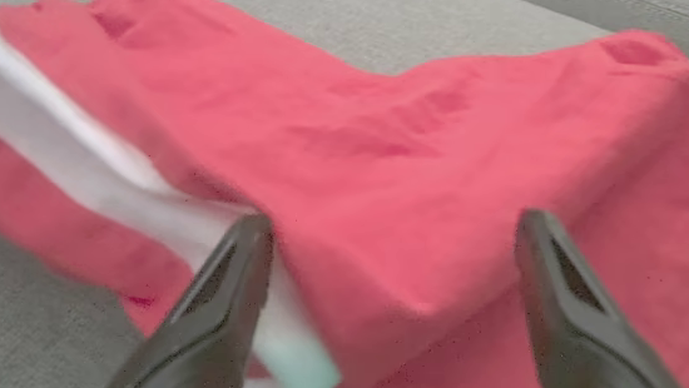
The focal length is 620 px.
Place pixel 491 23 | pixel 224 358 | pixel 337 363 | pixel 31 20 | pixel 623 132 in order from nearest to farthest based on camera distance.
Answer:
pixel 224 358 → pixel 337 363 → pixel 623 132 → pixel 31 20 → pixel 491 23

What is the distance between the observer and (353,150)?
16.2cm

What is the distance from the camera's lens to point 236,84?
18.4 cm

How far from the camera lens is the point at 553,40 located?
327 millimetres

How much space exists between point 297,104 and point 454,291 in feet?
0.28

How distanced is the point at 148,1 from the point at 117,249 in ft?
0.36

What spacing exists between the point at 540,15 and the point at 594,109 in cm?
21.8

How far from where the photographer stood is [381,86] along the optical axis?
0.20 meters

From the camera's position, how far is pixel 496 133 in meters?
0.17

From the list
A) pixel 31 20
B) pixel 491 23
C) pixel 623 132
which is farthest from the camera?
pixel 491 23

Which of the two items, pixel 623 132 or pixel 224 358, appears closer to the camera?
pixel 224 358

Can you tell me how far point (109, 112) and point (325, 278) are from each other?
67 mm

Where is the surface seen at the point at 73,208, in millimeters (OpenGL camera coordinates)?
(-59, -3, -139)

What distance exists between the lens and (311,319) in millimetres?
120

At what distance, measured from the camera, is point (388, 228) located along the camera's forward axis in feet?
0.42

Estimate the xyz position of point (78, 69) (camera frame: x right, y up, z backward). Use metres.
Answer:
(-0.065, 0.031, -0.156)

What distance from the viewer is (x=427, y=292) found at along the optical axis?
0.386 ft

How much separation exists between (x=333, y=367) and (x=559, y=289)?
0.05 metres

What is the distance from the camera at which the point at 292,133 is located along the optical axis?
162 millimetres

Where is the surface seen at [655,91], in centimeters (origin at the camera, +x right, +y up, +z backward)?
(8.3, 2.7, -15.9)

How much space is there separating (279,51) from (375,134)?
58 mm

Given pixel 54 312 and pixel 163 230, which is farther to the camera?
pixel 54 312

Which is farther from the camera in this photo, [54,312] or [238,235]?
[54,312]
